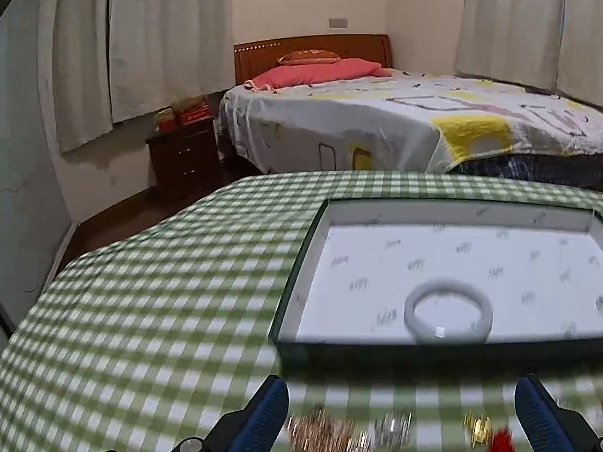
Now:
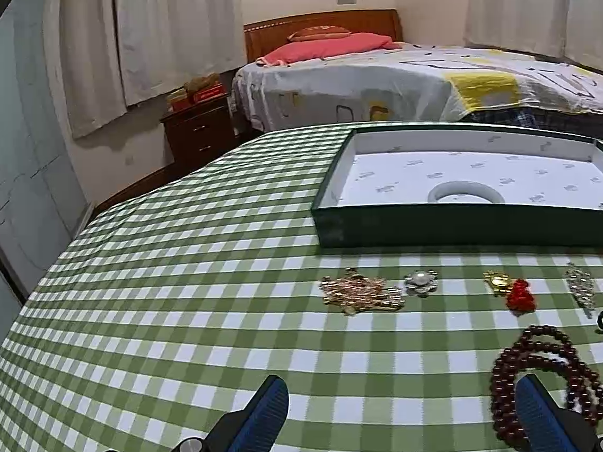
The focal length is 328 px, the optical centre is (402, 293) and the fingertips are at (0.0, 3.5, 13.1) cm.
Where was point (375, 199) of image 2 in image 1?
[345, 305]
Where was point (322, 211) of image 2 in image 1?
[282, 343]
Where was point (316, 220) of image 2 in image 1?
[277, 346]
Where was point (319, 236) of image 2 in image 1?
[282, 355]
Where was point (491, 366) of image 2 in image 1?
out of view
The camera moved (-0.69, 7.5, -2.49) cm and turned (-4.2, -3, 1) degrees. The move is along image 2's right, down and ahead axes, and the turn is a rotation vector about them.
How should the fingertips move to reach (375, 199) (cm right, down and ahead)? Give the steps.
In image 1: (345, 305)
Lens distortion: small
Without the rotation = (345, 305) rotated by (4.2, 3, -1) degrees = (363, 282)
Parallax in y = 282 - 199 = 83 px
Pixels from centre = 282 - 293 = -11 px
Depth = (focal length · move down - pixels from centre · move ahead) / parallax = (328 · 7.5 - (-11) · (-2.49)) / 83 = (2460 - 27.39) / 83 = 2432.61 / 83 = 29.3 cm
Right of the camera ≈ -2.5 cm
Down from the camera ≈ -8.7 cm
From the fingertips = (right, down, depth) - fingertips = (-2.5, -8.7, 29.3) - (0.0, 3.5, 13.1) = (-2.5, -12.2, 16.2) cm
Between the fingers? no
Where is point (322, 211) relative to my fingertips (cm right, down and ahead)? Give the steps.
In image 1: (282, 343)
Lens distortion: small
Without the rotation = (282, 343) rotated by (4.2, 3, -1) degrees = (303, 320)
Parallax in y = 320 - 211 = 109 px
Pixels from centre = 320 - 293 = 27 px
Depth = (focal length · move down - pixels from centre · move ahead) / parallax = (328 · 7.5 - 27 · (-2.49)) / 109 = (2460 - (-67.23)) / 109 = 2527.23 / 109 = 23.2 cm
Right of the camera ≈ -5.9 cm
Down from the camera ≈ -6.1 cm
From the fingertips = (right, down, depth) - fingertips = (-5.9, -6.1, 23.2) - (0.0, 3.5, 13.1) = (-5.9, -9.6, 10.1) cm
Between the fingers? no
